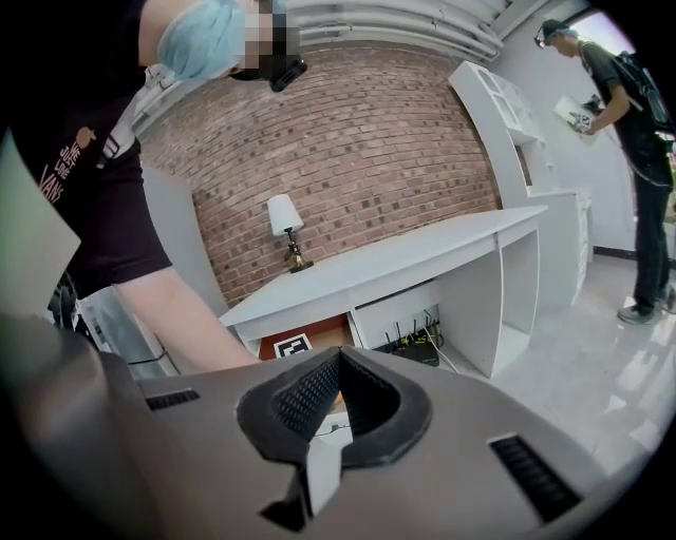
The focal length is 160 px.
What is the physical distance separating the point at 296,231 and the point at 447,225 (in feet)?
2.687

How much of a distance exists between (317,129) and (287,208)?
590 millimetres

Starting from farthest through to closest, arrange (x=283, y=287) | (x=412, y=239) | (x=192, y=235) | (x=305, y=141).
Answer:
(x=305, y=141) > (x=192, y=235) > (x=412, y=239) > (x=283, y=287)

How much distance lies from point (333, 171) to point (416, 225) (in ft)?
2.030

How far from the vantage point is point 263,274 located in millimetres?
926

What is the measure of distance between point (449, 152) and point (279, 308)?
56.85 inches

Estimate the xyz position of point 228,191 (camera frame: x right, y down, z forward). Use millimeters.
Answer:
(-689, -476, 826)

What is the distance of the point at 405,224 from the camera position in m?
0.941

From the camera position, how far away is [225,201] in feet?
2.740

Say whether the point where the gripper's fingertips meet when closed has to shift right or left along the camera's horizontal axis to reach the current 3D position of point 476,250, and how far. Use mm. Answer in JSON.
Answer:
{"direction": "right", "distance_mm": 430}

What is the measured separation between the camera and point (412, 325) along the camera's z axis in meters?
0.964

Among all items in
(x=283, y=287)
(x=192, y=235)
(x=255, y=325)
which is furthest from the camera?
(x=192, y=235)

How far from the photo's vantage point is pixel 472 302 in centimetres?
59.8

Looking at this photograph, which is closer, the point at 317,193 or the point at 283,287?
the point at 283,287

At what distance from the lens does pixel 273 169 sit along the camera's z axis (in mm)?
830

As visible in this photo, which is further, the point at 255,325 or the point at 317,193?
the point at 317,193

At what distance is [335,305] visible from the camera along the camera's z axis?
0.383 meters

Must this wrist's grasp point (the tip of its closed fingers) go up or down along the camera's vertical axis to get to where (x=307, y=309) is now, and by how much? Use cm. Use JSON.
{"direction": "down", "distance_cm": 5.1}

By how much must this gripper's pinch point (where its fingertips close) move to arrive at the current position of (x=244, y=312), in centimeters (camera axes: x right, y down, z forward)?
(-24.1, 6.8, 26.9)

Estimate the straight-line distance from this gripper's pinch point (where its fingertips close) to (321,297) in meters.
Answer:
0.267

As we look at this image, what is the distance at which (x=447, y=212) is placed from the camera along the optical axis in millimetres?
949

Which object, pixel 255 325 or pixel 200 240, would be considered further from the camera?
pixel 200 240

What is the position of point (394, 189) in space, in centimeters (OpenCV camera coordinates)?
(34.8, -48.5, 90.2)

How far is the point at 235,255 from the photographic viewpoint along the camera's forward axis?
894 mm

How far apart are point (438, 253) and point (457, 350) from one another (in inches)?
35.28

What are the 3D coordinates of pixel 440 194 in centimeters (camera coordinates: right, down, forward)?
(70.3, -49.9, 92.7)

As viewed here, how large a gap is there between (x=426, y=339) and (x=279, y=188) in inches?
53.27
